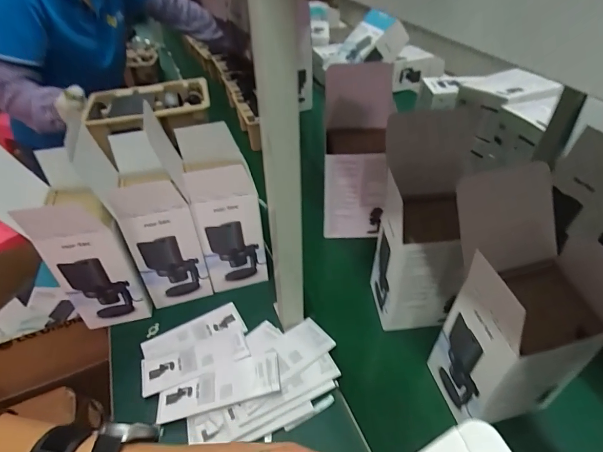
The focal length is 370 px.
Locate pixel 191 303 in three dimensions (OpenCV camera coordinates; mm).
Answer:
(-226, 159, 768)

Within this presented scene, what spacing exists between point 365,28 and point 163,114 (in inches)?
36.93

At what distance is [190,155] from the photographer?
0.740 m

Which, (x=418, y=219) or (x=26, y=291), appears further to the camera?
(x=26, y=291)

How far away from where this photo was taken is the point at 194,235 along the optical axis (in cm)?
66.0

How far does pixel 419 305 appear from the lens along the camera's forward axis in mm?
668

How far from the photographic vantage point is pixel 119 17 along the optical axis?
1046mm

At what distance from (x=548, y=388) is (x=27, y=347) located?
110.0 cm

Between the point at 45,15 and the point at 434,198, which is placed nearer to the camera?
the point at 434,198

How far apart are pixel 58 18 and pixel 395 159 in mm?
832

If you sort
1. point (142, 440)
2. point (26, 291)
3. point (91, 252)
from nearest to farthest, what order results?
point (142, 440) < point (91, 252) < point (26, 291)

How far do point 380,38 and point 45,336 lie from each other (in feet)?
4.472

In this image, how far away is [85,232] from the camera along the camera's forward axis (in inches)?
22.19

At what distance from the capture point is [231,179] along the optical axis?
610 millimetres

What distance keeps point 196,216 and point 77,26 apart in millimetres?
644

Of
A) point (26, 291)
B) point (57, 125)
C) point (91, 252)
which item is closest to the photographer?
point (91, 252)

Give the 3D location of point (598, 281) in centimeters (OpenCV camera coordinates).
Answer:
(37.4, 6.9, 47.2)

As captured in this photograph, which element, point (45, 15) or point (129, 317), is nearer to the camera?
point (129, 317)

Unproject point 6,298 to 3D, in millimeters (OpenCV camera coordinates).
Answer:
(-913, 224, 1159)

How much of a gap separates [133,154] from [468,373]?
2.150 ft

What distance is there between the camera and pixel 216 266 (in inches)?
28.71

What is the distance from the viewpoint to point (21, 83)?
81.7 centimetres

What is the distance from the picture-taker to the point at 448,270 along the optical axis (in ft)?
1.975
